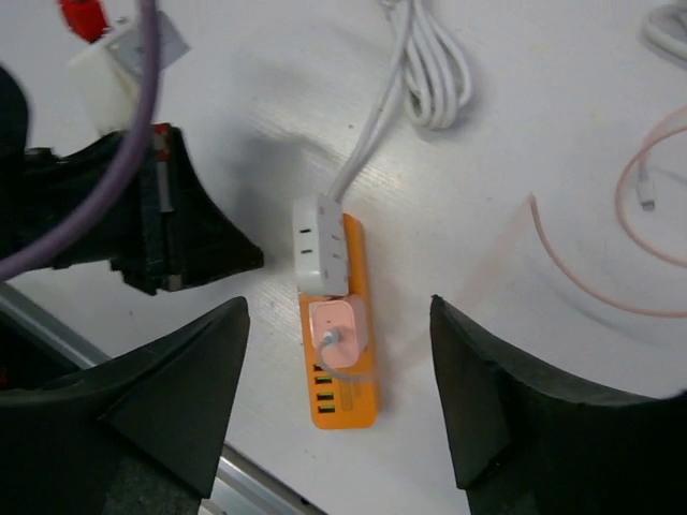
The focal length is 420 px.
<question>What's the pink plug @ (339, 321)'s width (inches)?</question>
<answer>Roughly 1.4 inches.</answer>
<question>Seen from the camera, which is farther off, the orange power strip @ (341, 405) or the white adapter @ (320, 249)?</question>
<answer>The orange power strip.</answer>
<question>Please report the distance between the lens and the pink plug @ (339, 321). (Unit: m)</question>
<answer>Roughly 0.265 metres.</answer>
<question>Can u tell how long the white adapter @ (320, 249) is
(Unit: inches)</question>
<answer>Roughly 2.4 inches.</answer>
